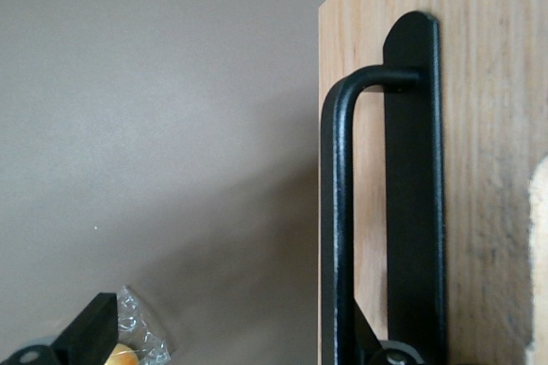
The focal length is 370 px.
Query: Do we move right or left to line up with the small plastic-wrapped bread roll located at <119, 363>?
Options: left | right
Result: left
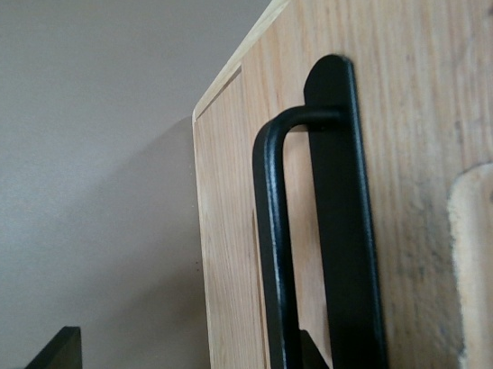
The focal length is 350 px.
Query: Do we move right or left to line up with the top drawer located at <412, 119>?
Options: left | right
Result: right
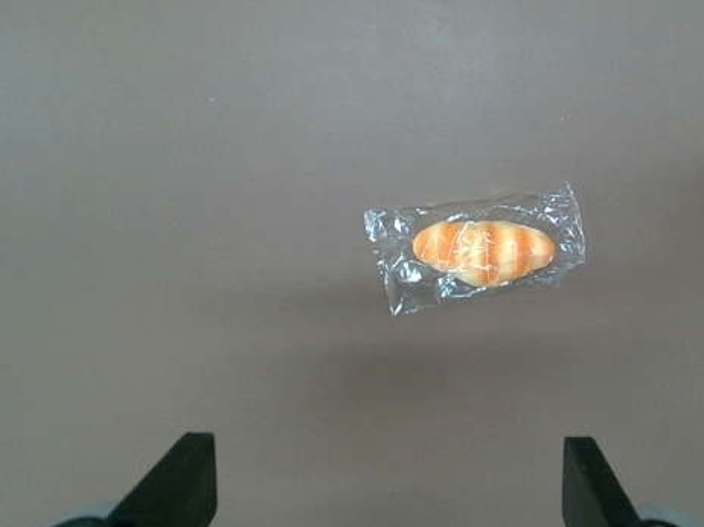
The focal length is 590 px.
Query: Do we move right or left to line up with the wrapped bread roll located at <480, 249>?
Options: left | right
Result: right
